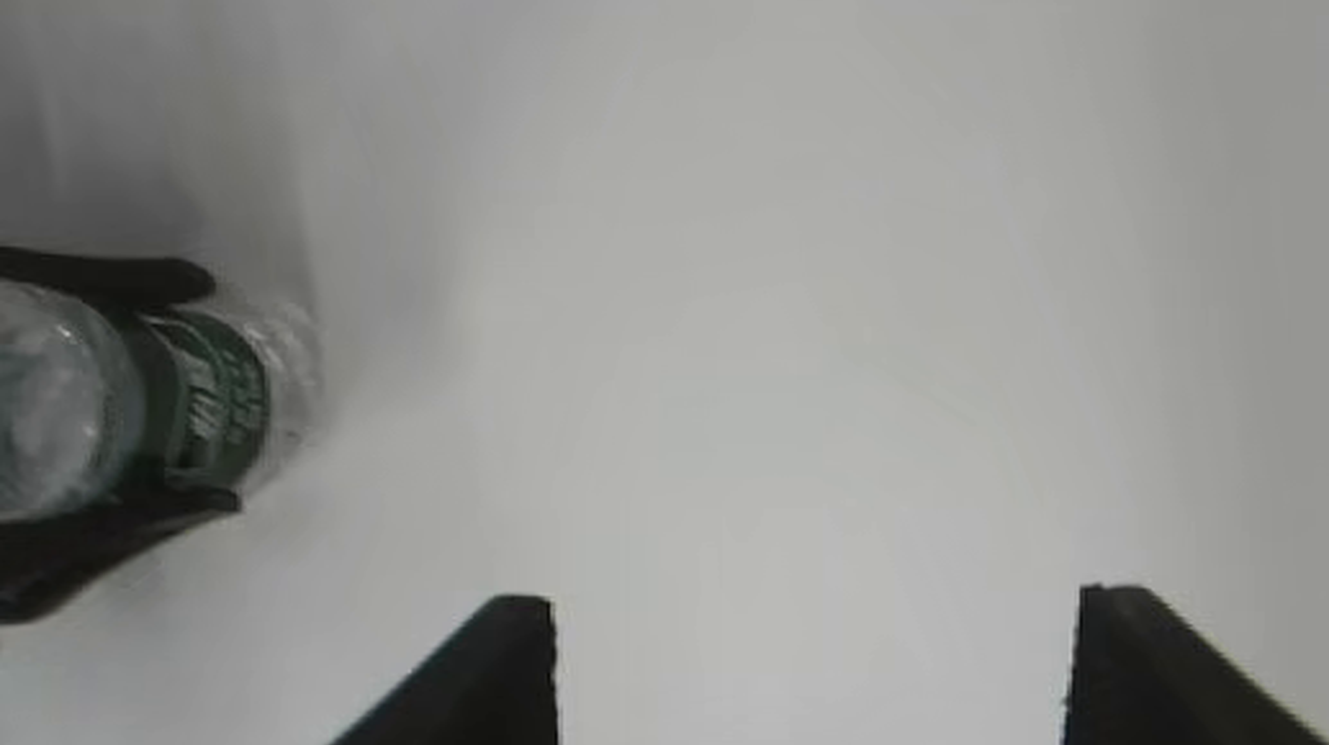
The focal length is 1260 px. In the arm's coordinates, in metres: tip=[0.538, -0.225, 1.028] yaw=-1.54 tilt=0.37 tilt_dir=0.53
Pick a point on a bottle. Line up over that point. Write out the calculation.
Bottle: pixel (142, 402)
Spot straight below the gripper: (953, 425)
Error right in the image ~ -0.191 m
Error up in the image ~ 0.010 m
Image right, in the arm's axes = (cos(yaw), sin(yaw)) = (cos(-1.54), sin(-1.54)) = (0.031, -1.000)
Image up, in the arm's axes = (-sin(yaw), cos(yaw)) = (1.000, 0.031)
Move = error right * image right + error up * image up = -0.191 * (0.031, -1.000) + 0.010 * (1.000, 0.031) = (0.004, 0.191) m
Target = tip + move = (0.538, -0.225) + (0.004, 0.191) = (0.542, -0.034) m
Length of the move = sqrt(0.004**2 + 0.191**2) = 0.191 m
Lined up before the move (within 0.02 m)? 0.191 >= 0.02, so no
